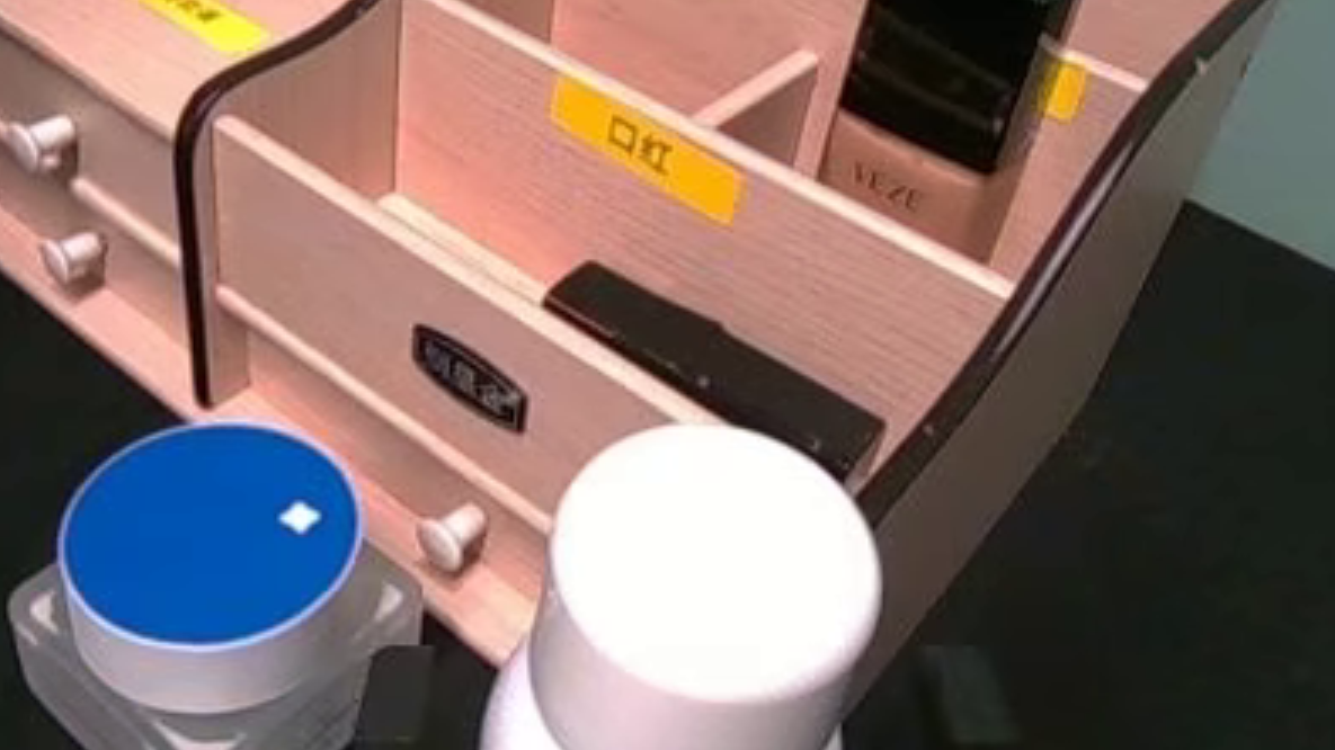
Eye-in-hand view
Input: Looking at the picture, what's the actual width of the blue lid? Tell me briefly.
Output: Around 53 mm across.
